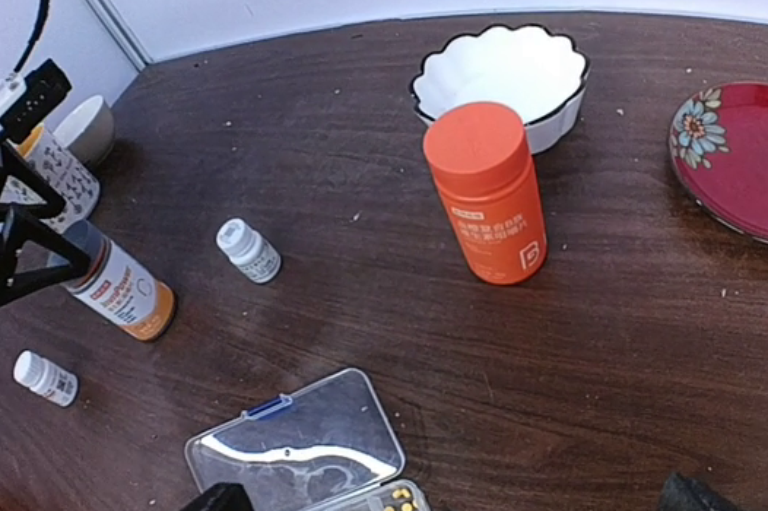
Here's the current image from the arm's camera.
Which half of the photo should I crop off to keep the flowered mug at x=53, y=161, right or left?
right
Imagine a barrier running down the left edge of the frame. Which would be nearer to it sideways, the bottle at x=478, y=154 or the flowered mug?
the flowered mug
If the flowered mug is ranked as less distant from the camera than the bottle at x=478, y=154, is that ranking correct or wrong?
wrong
